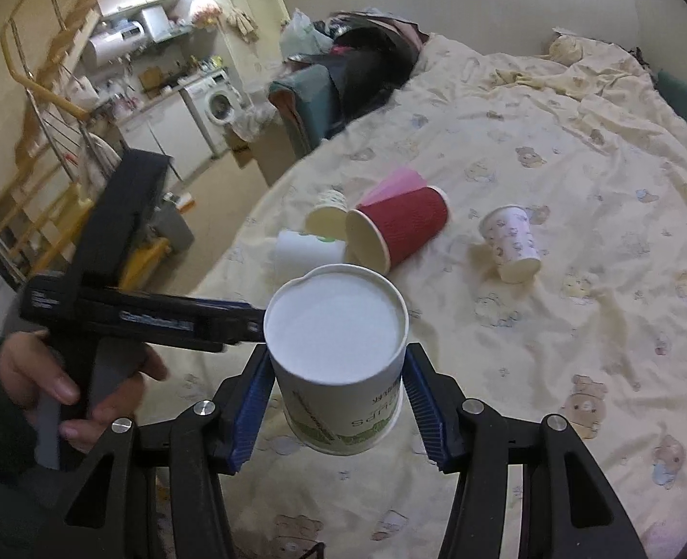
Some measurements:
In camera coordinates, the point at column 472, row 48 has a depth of 110.1 cm.
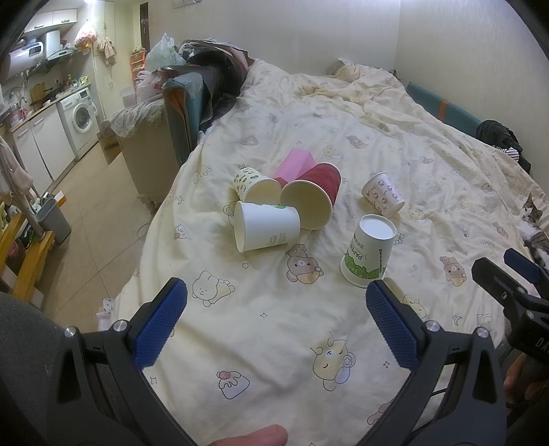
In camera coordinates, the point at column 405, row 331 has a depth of 6.2 cm.
